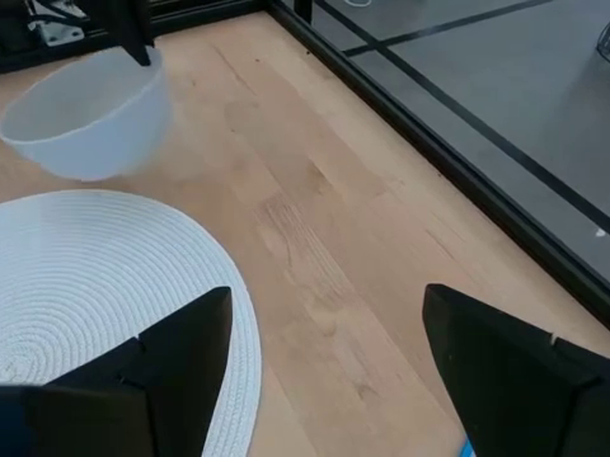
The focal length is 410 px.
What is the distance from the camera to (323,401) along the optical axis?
11.37 inches

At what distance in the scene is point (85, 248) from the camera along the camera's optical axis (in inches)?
14.20

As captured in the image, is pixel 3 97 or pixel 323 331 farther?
pixel 3 97

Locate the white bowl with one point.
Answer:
(87, 117)

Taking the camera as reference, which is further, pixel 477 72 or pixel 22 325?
pixel 477 72

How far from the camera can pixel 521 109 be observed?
6.252ft

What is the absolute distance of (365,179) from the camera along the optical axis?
0.427 meters

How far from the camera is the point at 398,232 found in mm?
385

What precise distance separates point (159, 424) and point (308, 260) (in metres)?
0.303

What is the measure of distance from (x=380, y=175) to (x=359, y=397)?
226 millimetres

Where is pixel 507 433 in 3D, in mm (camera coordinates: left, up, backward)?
(-36, -36, -74)

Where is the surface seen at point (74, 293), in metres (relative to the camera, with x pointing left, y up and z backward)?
(0.193, -0.055, -0.332)

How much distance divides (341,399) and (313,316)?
0.066 meters

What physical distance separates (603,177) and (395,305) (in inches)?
67.32

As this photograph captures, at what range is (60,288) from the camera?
335 mm

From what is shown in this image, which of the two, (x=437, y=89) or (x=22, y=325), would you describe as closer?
(x=22, y=325)

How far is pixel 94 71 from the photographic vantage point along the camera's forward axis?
0.398 metres

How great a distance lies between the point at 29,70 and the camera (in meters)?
0.537
